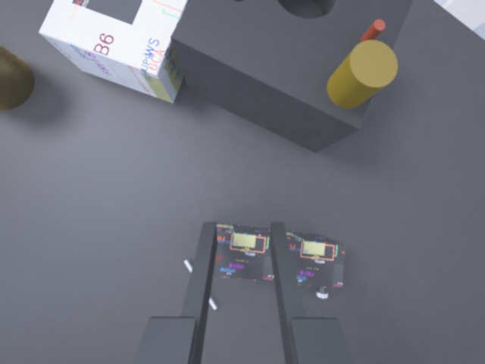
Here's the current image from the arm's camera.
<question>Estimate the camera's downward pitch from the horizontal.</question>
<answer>About 84°</answer>
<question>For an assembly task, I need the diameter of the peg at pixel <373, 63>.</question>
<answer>About 27 millimetres</answer>
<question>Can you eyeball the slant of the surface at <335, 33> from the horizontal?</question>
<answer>About 0°</answer>
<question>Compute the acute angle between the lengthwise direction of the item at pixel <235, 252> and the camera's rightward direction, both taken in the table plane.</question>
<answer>About 7°</answer>
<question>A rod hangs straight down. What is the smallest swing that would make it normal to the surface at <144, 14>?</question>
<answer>About 0°</answer>
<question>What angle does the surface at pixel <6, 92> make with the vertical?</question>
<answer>About 1°</answer>
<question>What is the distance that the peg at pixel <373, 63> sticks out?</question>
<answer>About 27 millimetres</answer>
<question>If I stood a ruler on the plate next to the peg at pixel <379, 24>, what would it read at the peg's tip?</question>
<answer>About 14 millimetres</answer>
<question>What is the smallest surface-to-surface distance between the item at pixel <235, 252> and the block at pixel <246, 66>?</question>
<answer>About 79 millimetres</answer>
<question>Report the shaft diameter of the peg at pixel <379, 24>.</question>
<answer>About 7 millimetres</answer>
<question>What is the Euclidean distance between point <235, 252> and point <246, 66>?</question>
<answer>About 127 millimetres</answer>
